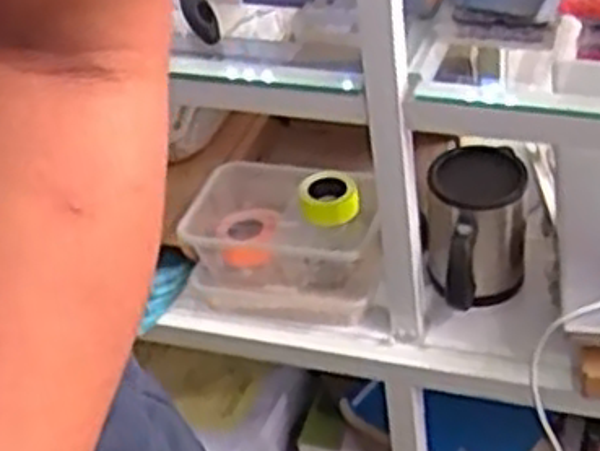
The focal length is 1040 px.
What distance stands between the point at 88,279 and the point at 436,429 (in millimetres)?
738

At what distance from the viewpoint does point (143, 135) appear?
1.139 feet

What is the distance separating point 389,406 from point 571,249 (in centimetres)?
21.6

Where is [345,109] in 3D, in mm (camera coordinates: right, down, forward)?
(34, -86, 779)

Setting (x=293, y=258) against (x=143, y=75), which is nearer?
(x=143, y=75)

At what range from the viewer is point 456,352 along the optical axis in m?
0.875

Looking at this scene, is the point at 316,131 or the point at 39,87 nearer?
the point at 39,87

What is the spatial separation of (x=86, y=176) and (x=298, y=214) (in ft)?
1.945

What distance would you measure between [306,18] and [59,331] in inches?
21.60

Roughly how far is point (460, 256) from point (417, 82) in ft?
0.541

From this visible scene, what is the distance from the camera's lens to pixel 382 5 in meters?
0.700

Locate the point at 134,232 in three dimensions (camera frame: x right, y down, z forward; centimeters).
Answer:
(-5.3, 0.2, 34.4)

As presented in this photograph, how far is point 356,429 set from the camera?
3.571 feet

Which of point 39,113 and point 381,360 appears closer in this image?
point 39,113

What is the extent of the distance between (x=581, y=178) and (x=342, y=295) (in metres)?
0.233

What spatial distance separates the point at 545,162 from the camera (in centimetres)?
102.0

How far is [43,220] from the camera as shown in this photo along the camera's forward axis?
1.083ft

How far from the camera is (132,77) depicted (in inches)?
13.45

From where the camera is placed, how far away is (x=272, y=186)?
0.946 m

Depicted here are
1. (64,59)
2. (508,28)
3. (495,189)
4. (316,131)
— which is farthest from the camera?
(316,131)

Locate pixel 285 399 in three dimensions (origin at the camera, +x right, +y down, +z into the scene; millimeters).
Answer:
(-14, 186, 1139)

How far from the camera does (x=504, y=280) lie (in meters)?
0.915

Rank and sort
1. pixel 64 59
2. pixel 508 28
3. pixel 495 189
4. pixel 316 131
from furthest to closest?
pixel 316 131 → pixel 495 189 → pixel 508 28 → pixel 64 59
